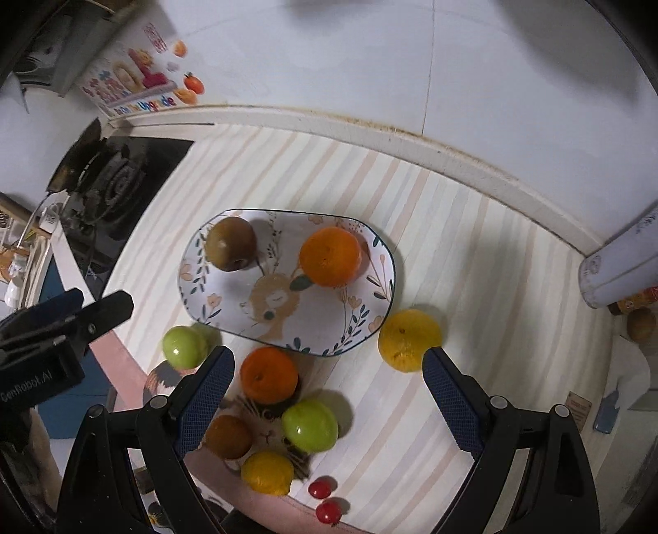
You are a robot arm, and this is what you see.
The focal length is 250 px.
Is the spot at pixel column 351, row 356 more distant from the camera than 70 centimeters? Yes or no?

no

Can you tell how far the spot at pixel column 431, row 287 is from the camera, in cm?

about 27.9 centimeters

Which of the spot at pixel column 178, row 264 and the plate at column 370, row 306 is at the greater distance from the camera?

the spot at pixel column 178, row 264

What is the distance between the camera and the spot at pixel column 383, row 70, in cm?

about 21.7 centimeters

what is distance between the plate at column 370, row 306 and the spot at pixel column 328, row 494
In cm, please.

about 22.8 centimeters

What's the distance to the spot at pixel column 328, row 494 from the camera position, in cm?

about 21.3 centimeters

How much distance separates the camera from the spot at pixel column 317, row 382, in cm?

about 26.9 centimeters

